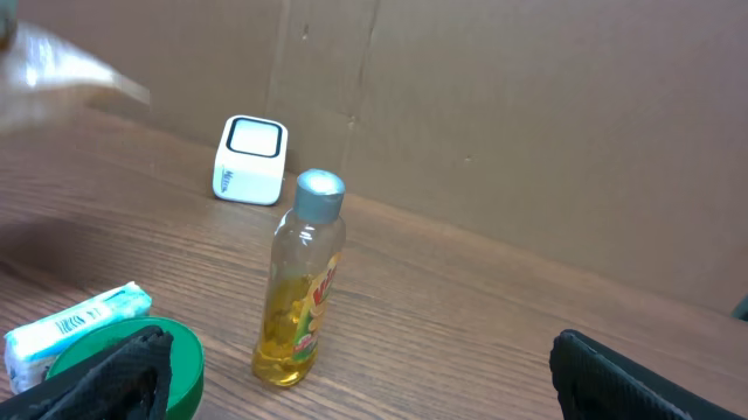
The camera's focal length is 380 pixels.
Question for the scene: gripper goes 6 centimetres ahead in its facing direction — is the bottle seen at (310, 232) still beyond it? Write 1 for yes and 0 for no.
1

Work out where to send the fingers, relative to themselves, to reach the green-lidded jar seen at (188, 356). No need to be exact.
left by 9 centimetres / down by 8 centimetres / forward by 7 centimetres

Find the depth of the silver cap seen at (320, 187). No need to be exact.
23 centimetres

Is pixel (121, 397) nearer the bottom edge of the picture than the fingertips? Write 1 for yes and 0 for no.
1

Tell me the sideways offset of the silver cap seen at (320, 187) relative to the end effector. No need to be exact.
left by 3 centimetres

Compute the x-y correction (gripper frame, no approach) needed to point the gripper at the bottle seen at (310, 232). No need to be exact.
left by 4 centimetres / down by 4 centimetres

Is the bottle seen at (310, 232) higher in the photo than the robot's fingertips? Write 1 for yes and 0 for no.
1

